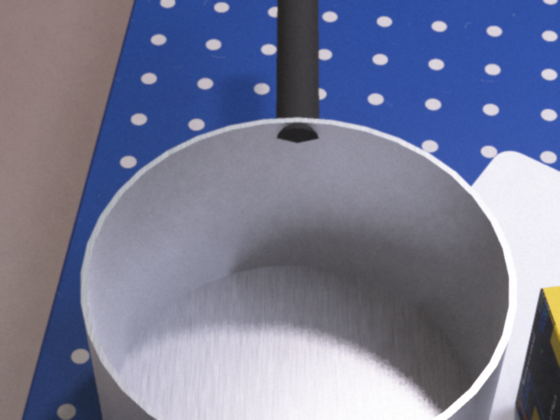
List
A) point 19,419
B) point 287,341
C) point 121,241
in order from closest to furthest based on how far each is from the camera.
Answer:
point 121,241 → point 287,341 → point 19,419

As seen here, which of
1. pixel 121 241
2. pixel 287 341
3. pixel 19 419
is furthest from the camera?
pixel 19 419

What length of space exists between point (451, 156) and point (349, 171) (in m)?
0.139

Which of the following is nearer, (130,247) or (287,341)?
(130,247)

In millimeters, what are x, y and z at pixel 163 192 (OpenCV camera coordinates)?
(-58, -9, 778)

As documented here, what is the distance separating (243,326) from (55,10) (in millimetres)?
1520

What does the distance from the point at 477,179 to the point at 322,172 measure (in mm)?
140

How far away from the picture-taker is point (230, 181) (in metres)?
0.803

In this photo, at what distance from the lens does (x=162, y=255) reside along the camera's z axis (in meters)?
0.810

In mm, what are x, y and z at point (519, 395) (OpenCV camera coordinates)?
(122, 95, 797)

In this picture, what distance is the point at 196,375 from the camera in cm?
81.4

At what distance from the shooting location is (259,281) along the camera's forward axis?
855 mm

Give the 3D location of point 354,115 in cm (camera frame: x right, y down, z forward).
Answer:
(4.5, -5.7, 94.4)

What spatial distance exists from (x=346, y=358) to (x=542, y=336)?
12.2 centimetres

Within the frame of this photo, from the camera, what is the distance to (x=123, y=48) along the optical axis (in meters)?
0.980

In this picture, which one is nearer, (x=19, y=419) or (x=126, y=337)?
(x=126, y=337)

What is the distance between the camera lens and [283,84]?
796 millimetres

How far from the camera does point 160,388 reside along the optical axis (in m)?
0.808

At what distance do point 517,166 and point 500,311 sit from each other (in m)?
0.195

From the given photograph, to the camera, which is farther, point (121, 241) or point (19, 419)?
point (19, 419)

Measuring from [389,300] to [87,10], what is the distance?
4.959 feet

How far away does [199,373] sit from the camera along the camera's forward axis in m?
0.815

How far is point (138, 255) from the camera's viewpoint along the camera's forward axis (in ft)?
2.591
